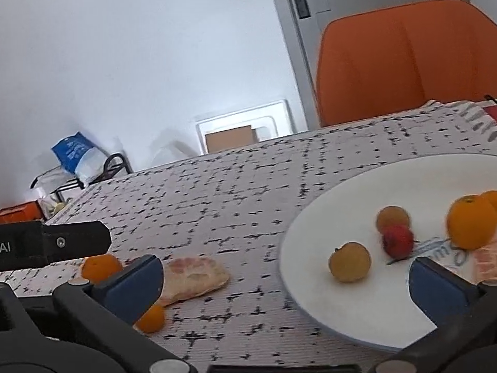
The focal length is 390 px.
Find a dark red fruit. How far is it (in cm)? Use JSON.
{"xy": [397, 239], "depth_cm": 25.2}
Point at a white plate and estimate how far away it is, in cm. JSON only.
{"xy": [374, 311], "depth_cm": 22.1}
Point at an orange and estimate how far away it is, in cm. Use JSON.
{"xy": [472, 222], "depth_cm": 23.1}
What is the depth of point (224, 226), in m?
0.38
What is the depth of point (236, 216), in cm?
39.4
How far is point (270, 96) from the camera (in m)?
1.80
